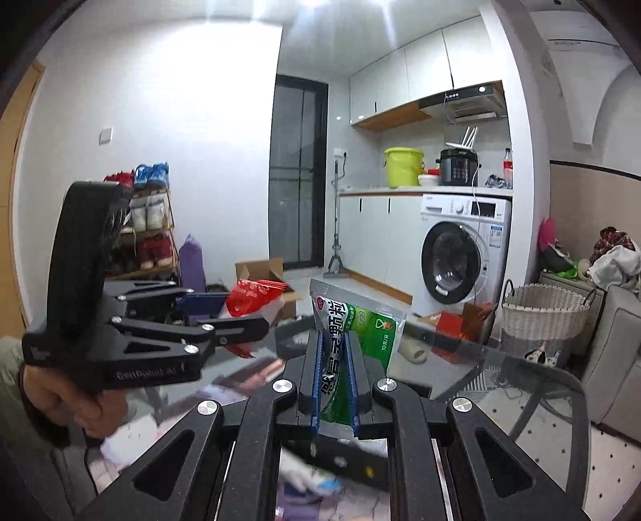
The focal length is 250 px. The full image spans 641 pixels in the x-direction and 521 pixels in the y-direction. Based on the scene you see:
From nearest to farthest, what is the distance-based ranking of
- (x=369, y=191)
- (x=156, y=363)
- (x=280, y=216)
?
(x=156, y=363) → (x=369, y=191) → (x=280, y=216)

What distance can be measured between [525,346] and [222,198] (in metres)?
1.83

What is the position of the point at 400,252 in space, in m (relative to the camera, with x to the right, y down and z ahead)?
(0.531, -0.192, 1.860)

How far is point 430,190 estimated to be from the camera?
4.818ft

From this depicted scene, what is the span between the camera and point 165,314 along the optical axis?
0.17m

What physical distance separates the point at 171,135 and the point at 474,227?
188.0 cm

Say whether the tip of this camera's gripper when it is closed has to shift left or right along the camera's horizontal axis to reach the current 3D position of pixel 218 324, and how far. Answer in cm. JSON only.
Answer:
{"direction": "left", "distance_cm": 7.4}

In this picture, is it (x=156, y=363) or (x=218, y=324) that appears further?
(x=218, y=324)

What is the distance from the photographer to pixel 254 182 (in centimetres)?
148.2

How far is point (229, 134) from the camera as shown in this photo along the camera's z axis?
129.4 cm

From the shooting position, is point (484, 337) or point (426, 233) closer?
point (484, 337)

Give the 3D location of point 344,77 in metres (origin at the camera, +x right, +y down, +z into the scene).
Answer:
(0.144, -2.293, 2.137)

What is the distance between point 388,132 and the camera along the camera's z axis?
2406 mm

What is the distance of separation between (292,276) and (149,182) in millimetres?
1691

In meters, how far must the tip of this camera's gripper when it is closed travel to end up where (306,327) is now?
0.50

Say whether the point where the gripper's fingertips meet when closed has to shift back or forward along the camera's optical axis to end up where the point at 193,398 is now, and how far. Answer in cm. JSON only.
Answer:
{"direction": "forward", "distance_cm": 17.5}

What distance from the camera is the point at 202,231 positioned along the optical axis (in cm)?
139.3

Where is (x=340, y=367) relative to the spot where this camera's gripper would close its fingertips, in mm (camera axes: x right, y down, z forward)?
(3, 7, -16)

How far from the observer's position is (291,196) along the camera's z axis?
2324mm

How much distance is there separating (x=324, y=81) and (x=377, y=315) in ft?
9.53

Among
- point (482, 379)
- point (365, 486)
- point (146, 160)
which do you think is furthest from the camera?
point (146, 160)

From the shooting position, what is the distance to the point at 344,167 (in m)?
2.46

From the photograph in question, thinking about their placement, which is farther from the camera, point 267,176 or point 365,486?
point 267,176

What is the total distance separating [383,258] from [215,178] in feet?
4.75

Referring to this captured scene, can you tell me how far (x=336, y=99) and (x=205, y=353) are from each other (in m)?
2.88

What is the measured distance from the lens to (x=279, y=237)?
2.38m

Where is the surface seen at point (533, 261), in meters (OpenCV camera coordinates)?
(1.083, -0.083, 0.993)
